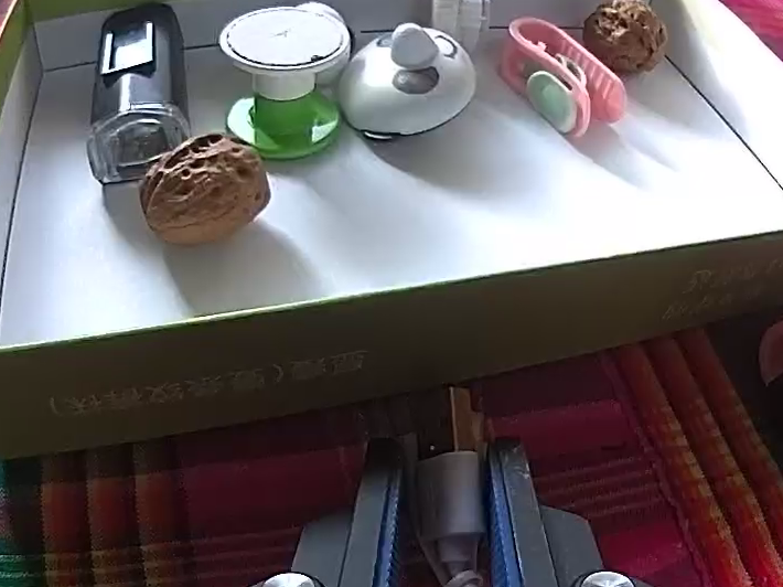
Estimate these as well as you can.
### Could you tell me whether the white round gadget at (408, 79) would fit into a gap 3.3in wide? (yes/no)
Yes.

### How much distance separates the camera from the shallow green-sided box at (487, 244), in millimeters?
172mm.

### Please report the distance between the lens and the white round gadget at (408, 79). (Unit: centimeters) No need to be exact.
18cm.

